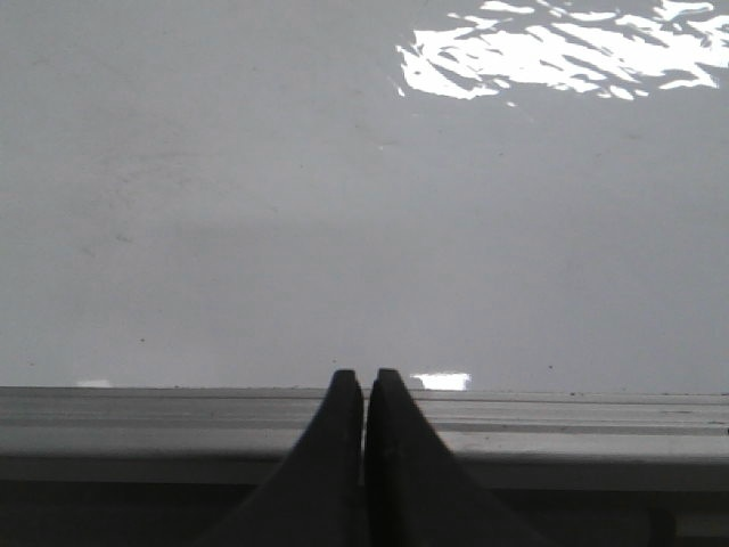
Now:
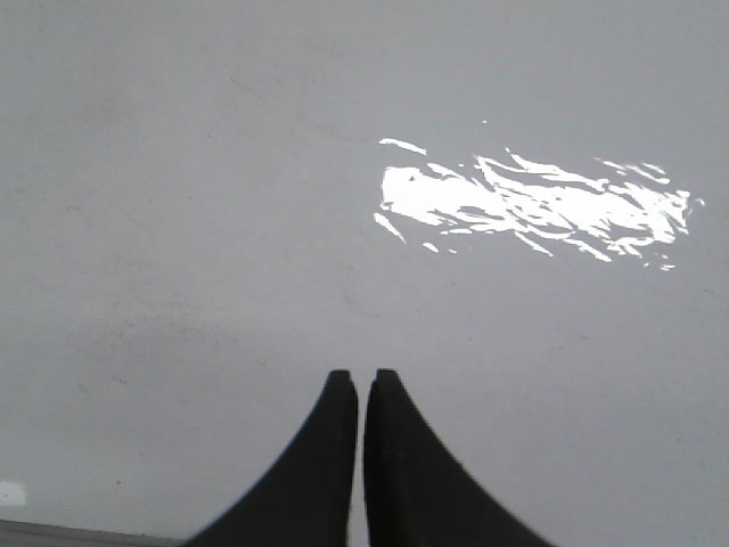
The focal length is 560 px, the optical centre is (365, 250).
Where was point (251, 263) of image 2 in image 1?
[244, 100]
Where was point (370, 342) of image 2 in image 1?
[388, 171]
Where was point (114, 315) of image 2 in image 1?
[106, 172]
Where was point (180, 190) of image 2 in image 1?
[152, 25]
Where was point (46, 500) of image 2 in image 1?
[72, 365]
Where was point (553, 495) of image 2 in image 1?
[603, 309]
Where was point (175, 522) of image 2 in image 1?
[207, 372]
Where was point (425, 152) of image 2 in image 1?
out of view
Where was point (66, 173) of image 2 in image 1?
[25, 22]
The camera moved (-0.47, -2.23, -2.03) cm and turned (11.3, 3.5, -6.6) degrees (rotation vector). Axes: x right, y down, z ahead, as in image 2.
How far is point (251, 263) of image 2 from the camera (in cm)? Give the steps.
Same point in image 1: (244, 100)
Lens distortion: small
Corrected for the turn = (244, 100) rotated by (-11.3, -3.5, 6.6) degrees = (224, 198)
Shift in y = 198 - 263 = -65 px
Pixels from centre = 198 - 250 = -52 px
Depth = (focal length * move down - pixels from centre * move ahead) / shift = (560 * (-2.23) - (-52) * (-2.03)) / (-65) = (-1248.8 - 105.56) / (-65) = -1354.36 / (-65) = 20.8 cm
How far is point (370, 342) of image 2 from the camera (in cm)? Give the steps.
Same point in image 1: (388, 171)
Lens distortion: small
Corrected for the turn = (388, 171) rotated by (-11.3, -3.5, 6.6) degrees = (356, 283)
Shift in y = 283 - 342 = -59 px
Pixels from centre = 283 - 250 = 33 px
Depth = (focal length * move down - pixels from centre * move ahead) / shift = (560 * (-2.23) - 33 * (-2.03)) / (-59) = (-1248.8 - (-66.99)) / (-59) = -1181.81 / (-59) = 20.0 cm
